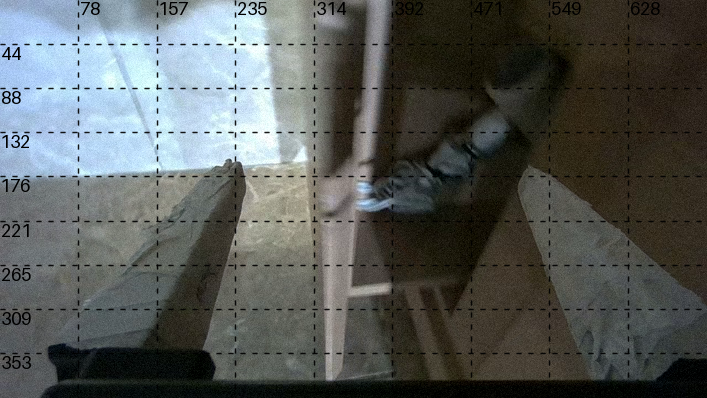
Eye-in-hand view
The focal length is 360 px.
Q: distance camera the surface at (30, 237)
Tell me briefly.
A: Somewhere near 25.3in.
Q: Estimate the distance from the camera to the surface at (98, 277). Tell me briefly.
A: About 23.6in from the camera.
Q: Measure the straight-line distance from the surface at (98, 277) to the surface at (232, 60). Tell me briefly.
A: Around 17.0in, point to point.
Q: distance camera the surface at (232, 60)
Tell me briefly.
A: Close to 22.8in.
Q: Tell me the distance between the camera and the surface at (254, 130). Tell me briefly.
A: About 26.7in.
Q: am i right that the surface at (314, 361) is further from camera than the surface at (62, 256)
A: No
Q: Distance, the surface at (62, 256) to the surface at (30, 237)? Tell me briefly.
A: approx 3.3in
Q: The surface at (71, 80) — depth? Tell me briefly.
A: Roughly 22.8in from the viewpoint.
